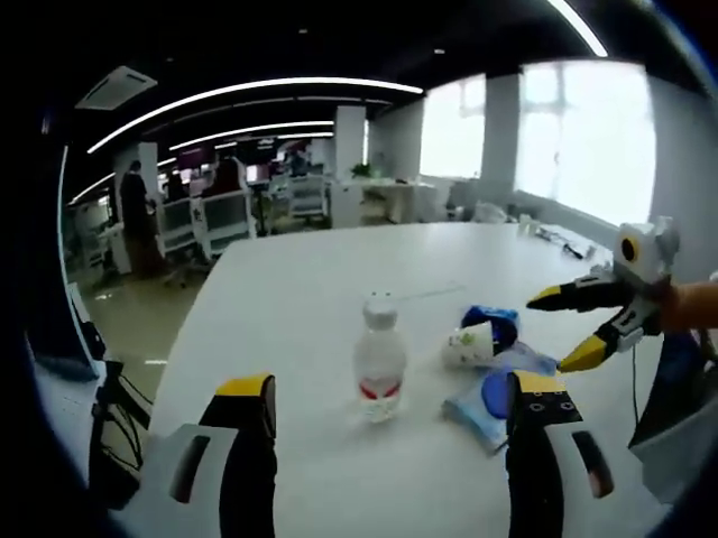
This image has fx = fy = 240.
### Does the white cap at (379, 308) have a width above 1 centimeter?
yes

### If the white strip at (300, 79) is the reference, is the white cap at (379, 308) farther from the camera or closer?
closer

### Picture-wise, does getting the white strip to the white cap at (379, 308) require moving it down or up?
down

